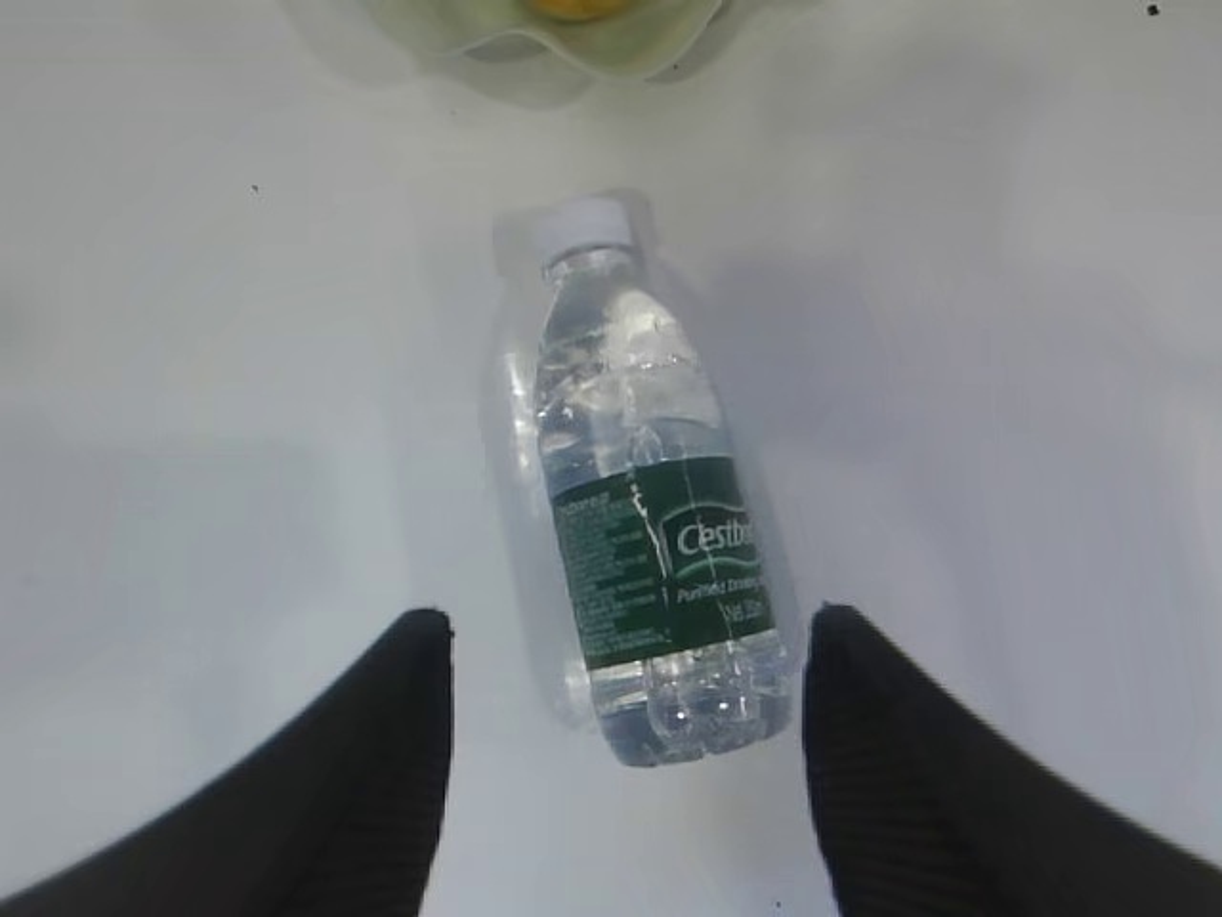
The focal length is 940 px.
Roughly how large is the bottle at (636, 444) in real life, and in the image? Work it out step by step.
Physical size ≈ 17.3 cm
Endpoints: (583, 199), (705, 753)
Size in the image = sqrt((705 - 583)^2 + (753 - 199)^2) = 567 px
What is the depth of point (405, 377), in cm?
33.0
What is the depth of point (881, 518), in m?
0.328
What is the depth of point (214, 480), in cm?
31.9
